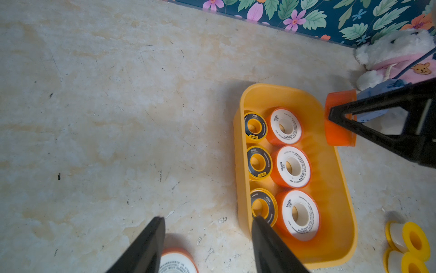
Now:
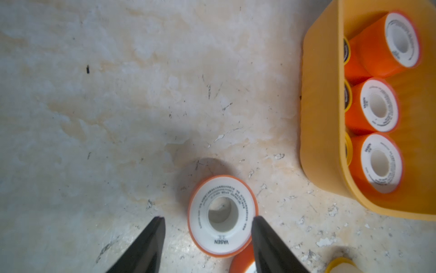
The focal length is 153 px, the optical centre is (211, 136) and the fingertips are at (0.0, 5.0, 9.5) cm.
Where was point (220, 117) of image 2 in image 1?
[170, 195]
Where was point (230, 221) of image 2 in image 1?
out of view
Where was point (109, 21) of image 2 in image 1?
[78, 134]
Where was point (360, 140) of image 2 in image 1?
[281, 198]
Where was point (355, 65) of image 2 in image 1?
[272, 137]
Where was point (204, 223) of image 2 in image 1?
out of view
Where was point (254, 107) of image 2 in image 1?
[198, 181]
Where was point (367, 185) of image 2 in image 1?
[291, 237]
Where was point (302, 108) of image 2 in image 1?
[236, 176]
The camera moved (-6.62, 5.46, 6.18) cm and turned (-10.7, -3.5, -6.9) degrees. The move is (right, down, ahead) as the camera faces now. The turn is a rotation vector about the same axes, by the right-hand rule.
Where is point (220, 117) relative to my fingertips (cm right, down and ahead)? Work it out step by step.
Same point in image 1: (170, 195)
Lens distortion: small
With the camera's turn undone = (170, 195) rotated by (10.7, 3.5, 6.9) degrees = (177, 159)
Parallax in x = 177 - 220 = -43 px
Pixels from centre = 177 - 211 = -34 px
Depth = (focal length * move right - pixels from centre * move ahead) / parallax = (153 * (-6.62) - (-34) * 6.18) / (-43) = (-1012.86 - (-210.12)) / (-43) = -802.74 / (-43) = 18.7 cm
Right of the camera = (x - centre x) * depth / focal length = (220 - 211) * 18.7 / 153 = 1.1 cm
Down from the camera = (y - centre y) * depth / focal length = (117 - 136) * 18.7 / 153 = -2.3 cm
Offset = (right, down, depth) - fingertips = (1.1, -2.3, 18.7) - (0.0, 5.0, 9.5) = (1.1, -7.3, 9.2) cm
Between the fingers? no
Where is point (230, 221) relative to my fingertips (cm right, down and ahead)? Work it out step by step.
Same point in image 1: out of view, so can't triangulate
Depth: about 16.2 cm
Right of the camera: about 2.0 cm
Down from the camera: about 8.4 cm
Offset = (right, down, depth) - fingertips = (2.0, 8.4, 16.2) - (0.0, 5.0, 9.5) = (2.0, 3.4, 6.7) cm
Between the fingers? no
